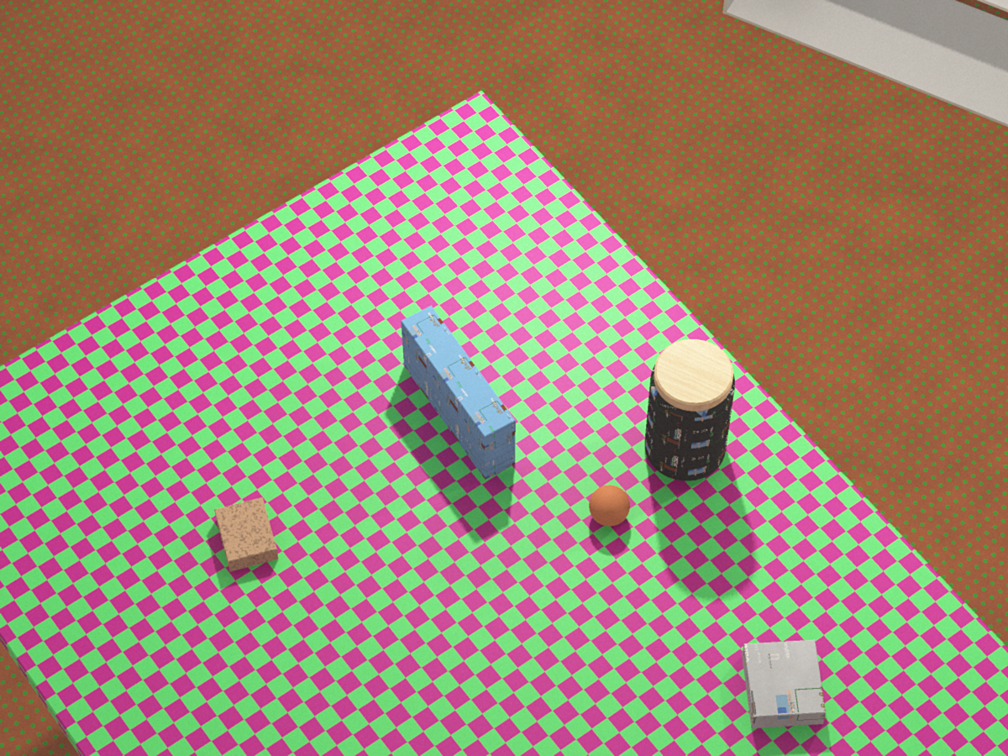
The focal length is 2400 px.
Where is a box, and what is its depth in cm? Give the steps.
Location: (246, 534)
Opposite edges: (238, 503), (254, 565)
Apparent span = √((254 − 238)² + (565 − 503)²) = 64 px
True span ≈ 6.9 cm
Distance = focal length × true span / apparent span = 2400 × 6.9 / 64 = 258.8 cm
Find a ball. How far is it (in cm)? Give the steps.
Location: (609, 505)
Opposite edges: (589, 505), (629, 505)
Apparent span = 629 − 589 = 40 px
True span ≈ 4.2 cm
Distance = focal length × true span / apparent span = 2400 × 4.2 / 40 = 252.0 cm
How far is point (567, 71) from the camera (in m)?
3.733
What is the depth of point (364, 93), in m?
3.711
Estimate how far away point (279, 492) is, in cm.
252.4
